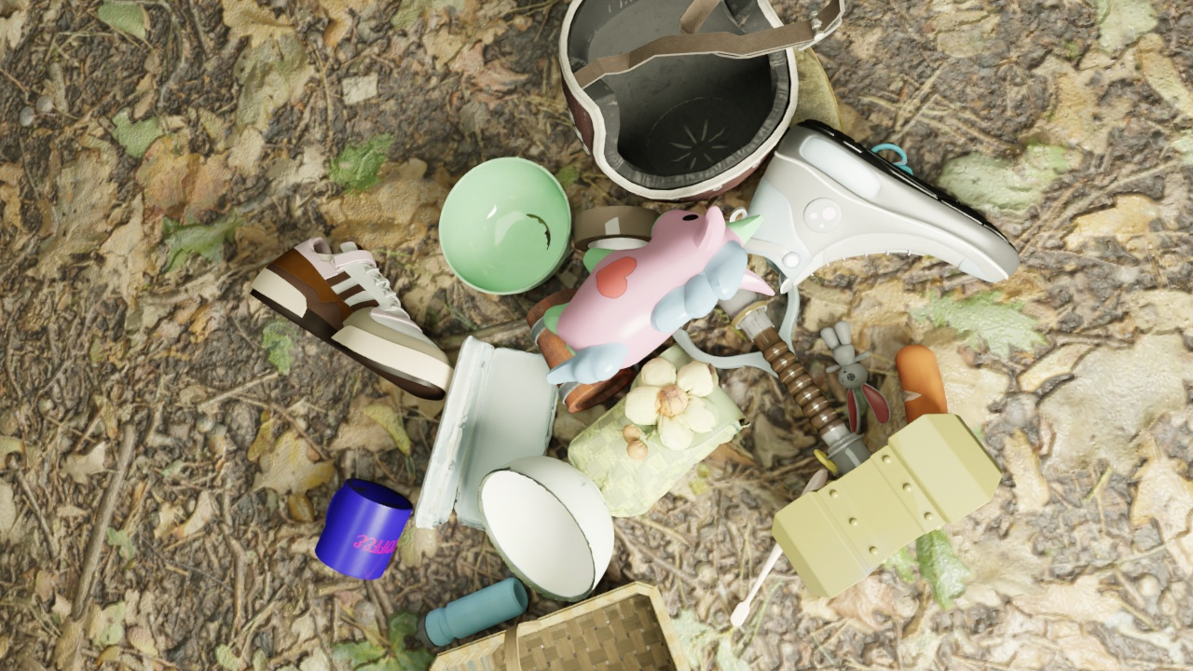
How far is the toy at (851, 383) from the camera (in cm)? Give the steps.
Edges: (839, 320), (882, 423)
True size ≈ 11.1 cm
Size in pixels = sqrt((882 - 839)^2 + (423 - 320)^2) = 112 px
Focal length ≈ 860 px
Depth = focal length * true size / size in pixels = 860 * 11.1 / 112 = 85.2 cm
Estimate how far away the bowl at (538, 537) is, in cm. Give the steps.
Edges: (546, 456), (546, 597)
True size ≈ 14.2 cm
Size in pixels = 597 - 456 = 141 px
Depth = focal length * true size / size in pixels = 860 * 14.2 / 141 = 86.6 cm
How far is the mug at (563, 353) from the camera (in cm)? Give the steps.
Edges: (538, 302), (608, 400)
True size ≈ 12.8 cm
Size in pixels = sqrt((608 - 538)^2 + (400 - 302)^2) = 120 px
Depth = focal length * true size / size in pixels = 860 * 12.8 / 120 = 91.7 cm
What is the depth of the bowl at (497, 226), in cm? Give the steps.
Edges: (503, 157), (503, 296)
True size ≈ 15.3 cm
Size in pixels = 296 - 157 = 139 px
Depth = focal length * true size / size in pixels = 860 * 15.3 / 139 = 94.7 cm
